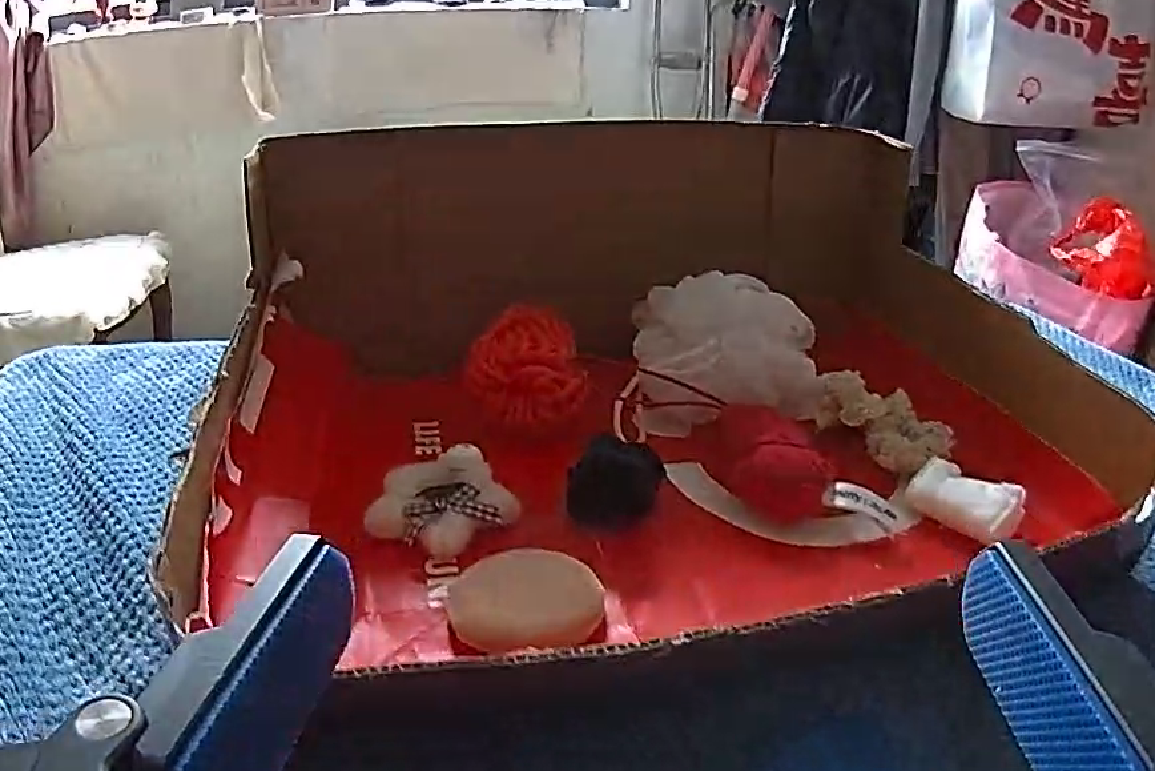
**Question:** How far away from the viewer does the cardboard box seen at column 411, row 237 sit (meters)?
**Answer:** About 0.420 meters.

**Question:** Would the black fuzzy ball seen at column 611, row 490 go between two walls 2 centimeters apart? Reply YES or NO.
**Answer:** NO.

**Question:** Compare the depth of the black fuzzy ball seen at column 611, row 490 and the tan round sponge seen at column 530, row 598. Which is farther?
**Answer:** The black fuzzy ball, I'd say.

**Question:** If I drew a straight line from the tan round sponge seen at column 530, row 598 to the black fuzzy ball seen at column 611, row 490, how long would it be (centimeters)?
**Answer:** About 6.1 centimeters.

